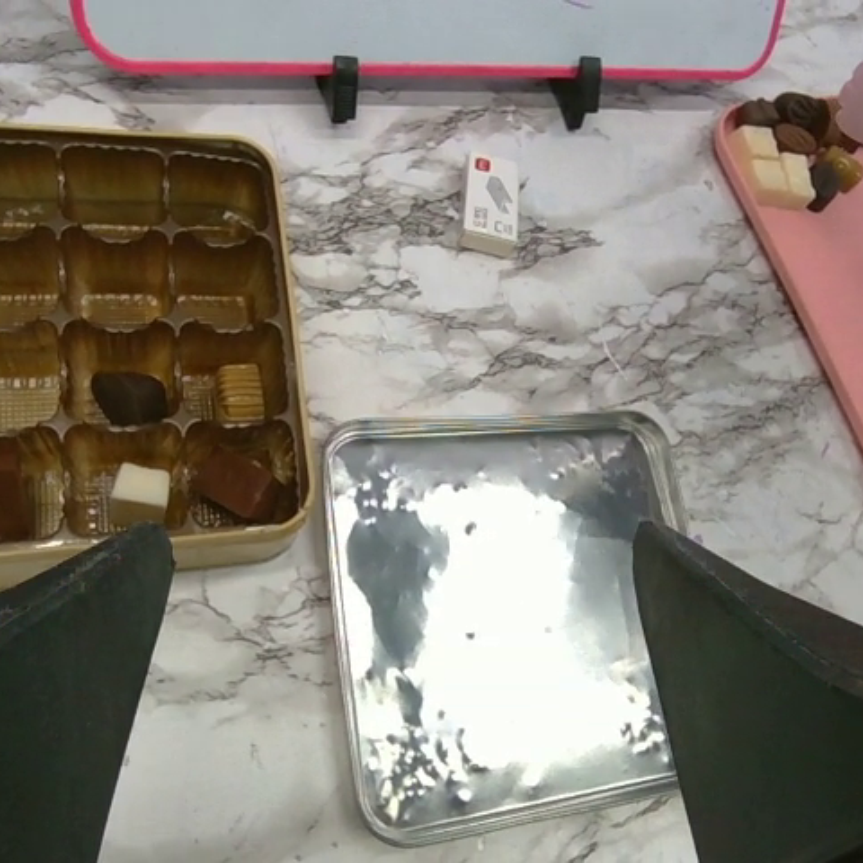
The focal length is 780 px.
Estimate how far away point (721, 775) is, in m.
0.106
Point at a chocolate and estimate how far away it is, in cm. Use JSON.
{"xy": [236, 484], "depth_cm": 31.6}
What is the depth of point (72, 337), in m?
0.310
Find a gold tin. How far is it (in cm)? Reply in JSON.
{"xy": [18, 259], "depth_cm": 32.0}
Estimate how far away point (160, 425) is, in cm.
30.3
